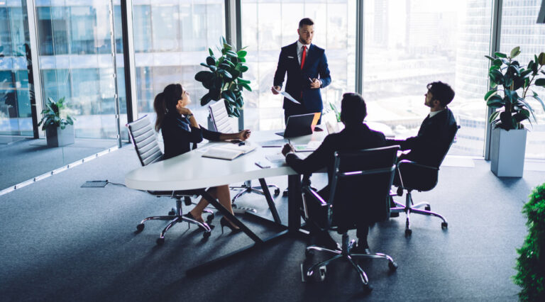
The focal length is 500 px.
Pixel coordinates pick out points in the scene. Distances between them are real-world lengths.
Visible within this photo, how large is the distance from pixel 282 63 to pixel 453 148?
121 inches

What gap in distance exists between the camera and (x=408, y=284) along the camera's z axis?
336 cm

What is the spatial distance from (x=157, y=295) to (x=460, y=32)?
17.7 ft

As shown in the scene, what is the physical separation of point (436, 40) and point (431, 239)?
3606mm

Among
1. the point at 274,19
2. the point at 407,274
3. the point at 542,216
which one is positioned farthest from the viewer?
the point at 274,19

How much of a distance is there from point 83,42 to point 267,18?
2592mm

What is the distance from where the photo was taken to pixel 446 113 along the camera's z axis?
4.09m

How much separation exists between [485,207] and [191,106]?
4.51m

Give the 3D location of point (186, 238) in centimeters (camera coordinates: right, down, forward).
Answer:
(-73, 74, 422)

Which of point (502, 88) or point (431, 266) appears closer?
point (431, 266)

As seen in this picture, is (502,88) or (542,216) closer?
(542,216)

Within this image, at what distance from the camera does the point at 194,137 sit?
4.06 metres

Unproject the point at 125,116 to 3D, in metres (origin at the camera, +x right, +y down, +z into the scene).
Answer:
(-2.32, -0.54, 7.84)

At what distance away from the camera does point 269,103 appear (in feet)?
24.5

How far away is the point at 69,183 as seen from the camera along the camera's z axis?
5941 millimetres

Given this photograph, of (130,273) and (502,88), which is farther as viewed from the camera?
(502,88)

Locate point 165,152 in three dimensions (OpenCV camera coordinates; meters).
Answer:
(-0.88, 0.01, 4.09)

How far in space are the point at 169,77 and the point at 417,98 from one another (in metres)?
3.71

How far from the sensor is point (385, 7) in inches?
270

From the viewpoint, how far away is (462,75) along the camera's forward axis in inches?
268

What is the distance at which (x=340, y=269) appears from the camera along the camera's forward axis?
3.62 metres

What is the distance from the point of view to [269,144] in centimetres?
417

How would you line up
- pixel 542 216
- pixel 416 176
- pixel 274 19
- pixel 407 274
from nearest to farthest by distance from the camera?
pixel 542 216 < pixel 407 274 < pixel 416 176 < pixel 274 19
